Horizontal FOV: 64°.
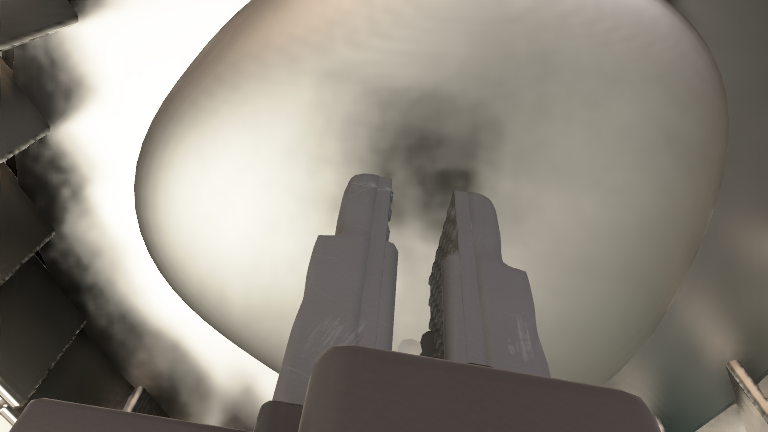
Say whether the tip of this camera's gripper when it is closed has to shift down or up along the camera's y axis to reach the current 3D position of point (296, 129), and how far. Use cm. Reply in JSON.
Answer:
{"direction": "up", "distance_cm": 2.6}

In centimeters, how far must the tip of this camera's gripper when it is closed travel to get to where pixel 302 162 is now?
3.5

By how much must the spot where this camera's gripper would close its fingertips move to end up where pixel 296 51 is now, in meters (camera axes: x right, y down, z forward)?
(-0.029, -0.045, -0.002)

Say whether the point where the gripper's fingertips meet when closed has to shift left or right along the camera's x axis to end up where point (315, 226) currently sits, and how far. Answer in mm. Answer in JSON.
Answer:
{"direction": "left", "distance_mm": 26}

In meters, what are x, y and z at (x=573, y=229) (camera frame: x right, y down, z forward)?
(0.054, 0.004, 0.175)

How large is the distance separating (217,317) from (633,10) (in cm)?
14.6

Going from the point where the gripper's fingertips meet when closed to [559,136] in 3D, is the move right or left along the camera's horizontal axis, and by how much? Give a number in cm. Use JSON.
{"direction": "right", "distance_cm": 3.9}

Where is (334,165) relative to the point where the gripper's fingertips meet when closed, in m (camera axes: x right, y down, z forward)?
(-0.020, -0.017, 0.007)

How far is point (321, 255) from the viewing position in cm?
11.8

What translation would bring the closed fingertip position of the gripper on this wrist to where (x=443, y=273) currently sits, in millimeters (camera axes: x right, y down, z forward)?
(5, 8, -34)

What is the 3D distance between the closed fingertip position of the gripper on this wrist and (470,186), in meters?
0.022

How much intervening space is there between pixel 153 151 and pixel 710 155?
0.152 m

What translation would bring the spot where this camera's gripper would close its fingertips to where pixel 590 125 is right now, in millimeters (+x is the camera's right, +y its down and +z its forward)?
(47, -27, 5)

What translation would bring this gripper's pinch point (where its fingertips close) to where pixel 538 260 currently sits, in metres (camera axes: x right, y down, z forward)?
(0.037, 0.009, 0.021)

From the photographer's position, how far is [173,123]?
0.544 feet

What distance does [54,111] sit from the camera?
18.5 centimetres

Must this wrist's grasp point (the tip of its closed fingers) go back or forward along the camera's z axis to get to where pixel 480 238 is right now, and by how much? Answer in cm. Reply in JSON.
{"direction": "back", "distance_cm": 2.5}

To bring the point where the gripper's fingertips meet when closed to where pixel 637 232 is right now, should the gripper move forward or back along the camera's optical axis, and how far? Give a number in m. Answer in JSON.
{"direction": "forward", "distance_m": 0.019}

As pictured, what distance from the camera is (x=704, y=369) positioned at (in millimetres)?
224

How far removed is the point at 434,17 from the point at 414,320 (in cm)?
8.8
